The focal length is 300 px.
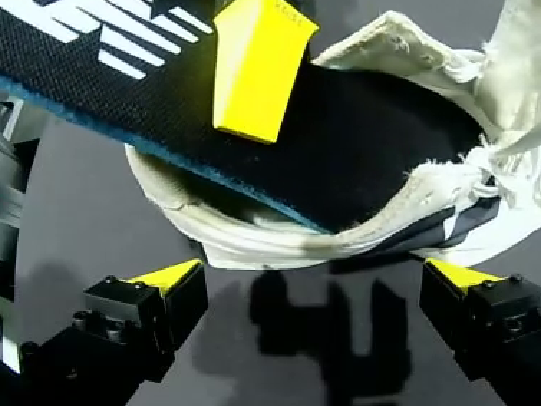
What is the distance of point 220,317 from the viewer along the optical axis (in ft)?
0.632

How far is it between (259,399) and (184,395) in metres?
0.054

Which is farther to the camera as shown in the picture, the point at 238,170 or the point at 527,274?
the point at 527,274

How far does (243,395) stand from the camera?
0.571 ft

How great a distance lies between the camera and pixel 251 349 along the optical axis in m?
0.183

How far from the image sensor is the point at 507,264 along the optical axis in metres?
0.162

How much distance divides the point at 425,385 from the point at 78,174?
0.330 metres

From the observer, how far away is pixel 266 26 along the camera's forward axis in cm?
7.1

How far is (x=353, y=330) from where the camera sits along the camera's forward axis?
175 millimetres

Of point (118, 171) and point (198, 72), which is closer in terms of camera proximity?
point (198, 72)

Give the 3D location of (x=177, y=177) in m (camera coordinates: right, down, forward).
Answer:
(-0.037, -0.009, 0.115)

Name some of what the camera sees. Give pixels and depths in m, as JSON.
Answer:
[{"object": "black insole", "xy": [122, 27], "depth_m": 0.058}]

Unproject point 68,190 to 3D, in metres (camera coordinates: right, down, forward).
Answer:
(-0.198, -0.004, 0.249)

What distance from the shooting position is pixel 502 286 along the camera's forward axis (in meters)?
0.067

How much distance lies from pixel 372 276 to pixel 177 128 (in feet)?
0.509

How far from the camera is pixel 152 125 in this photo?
6.6 cm

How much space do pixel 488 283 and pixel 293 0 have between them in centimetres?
10.3

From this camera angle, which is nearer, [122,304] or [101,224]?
[122,304]
